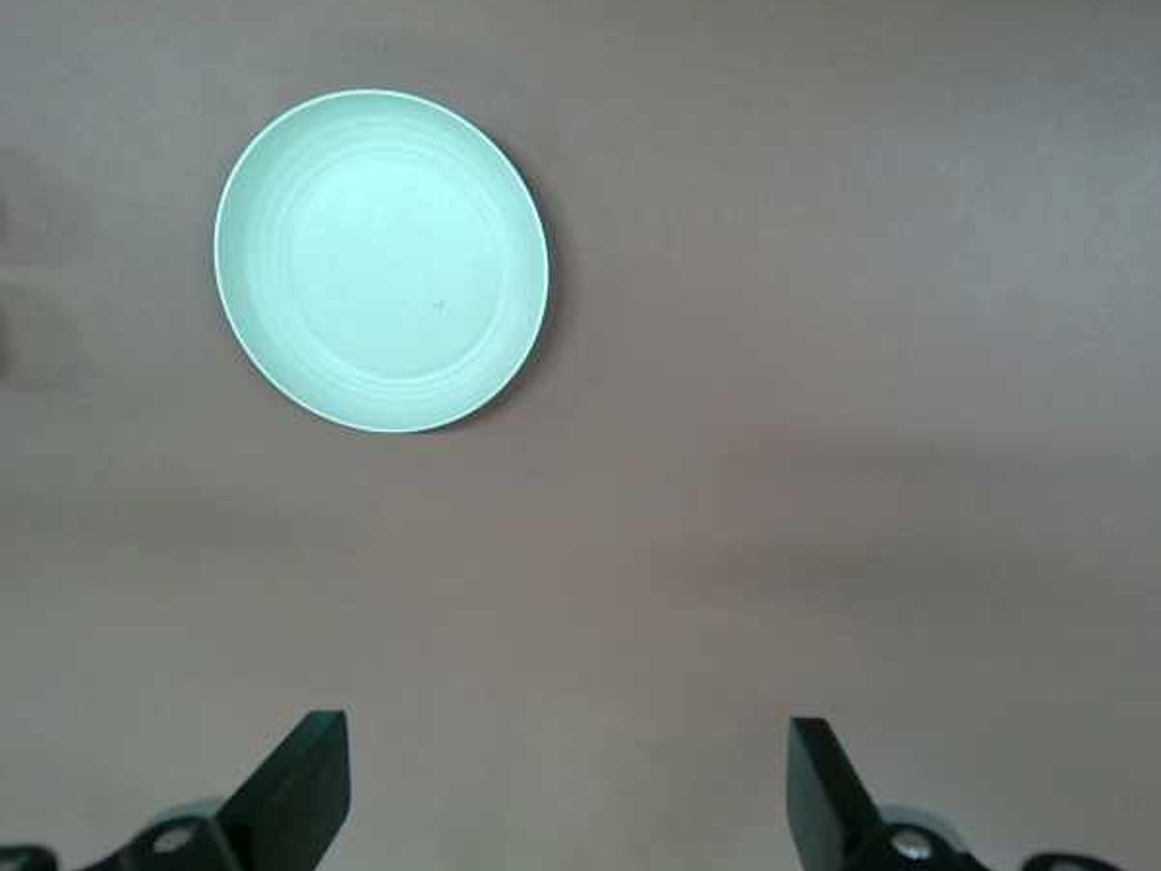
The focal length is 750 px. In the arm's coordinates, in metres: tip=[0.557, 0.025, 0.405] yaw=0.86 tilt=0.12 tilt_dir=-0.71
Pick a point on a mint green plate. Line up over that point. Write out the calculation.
Mint green plate: pixel (384, 270)
Where the gripper would land: (603, 413)
Error right in the picture ~ -0.153 m
Error up in the picture ~ 0.106 m
Picture right, in the arm's axes = (cos(yaw), sin(yaw)) = (cos(0.86), sin(0.86)) = (0.652, 0.758)
Picture up, in the arm's axes = (-sin(yaw), cos(yaw)) = (-0.758, 0.652)
Move = error right * picture right + error up * picture up = -0.153 * (0.652, 0.758) + 0.106 * (-0.758, 0.652) = (-0.180, -0.047) m
Target = tip + move = (0.557, 0.025) + (-0.180, -0.047) = (0.377, -0.022) m
Distance to move = sqrt((-0.180)**2 + (-0.047)**2) = 0.186 m
Lined up before the move (within 0.02 m)? 0.186 >= 0.02, so no
